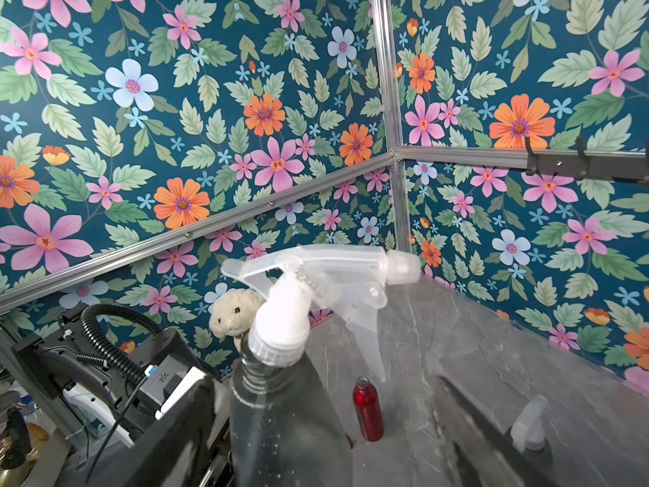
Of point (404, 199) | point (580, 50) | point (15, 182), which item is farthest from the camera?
point (404, 199)

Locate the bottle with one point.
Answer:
(282,421)

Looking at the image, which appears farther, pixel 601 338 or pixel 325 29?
pixel 325 29

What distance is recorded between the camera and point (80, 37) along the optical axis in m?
0.475

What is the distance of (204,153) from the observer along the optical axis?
620mm

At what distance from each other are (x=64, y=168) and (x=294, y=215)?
1.660ft

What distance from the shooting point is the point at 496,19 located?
1.729 ft

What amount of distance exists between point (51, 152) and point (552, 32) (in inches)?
36.06

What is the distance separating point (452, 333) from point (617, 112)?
51.3 centimetres

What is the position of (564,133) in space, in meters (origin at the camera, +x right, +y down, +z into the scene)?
(0.429, -0.183, 0.504)

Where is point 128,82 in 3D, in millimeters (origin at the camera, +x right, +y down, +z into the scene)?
(-392, -300, 522)

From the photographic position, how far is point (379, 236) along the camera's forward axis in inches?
37.26

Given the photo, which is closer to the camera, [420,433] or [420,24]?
[420,433]

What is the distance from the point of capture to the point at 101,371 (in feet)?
1.115

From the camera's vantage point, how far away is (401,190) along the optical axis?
0.897 m

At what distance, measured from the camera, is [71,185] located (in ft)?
1.706

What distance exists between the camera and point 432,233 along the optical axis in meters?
0.862

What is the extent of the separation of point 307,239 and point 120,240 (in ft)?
1.522
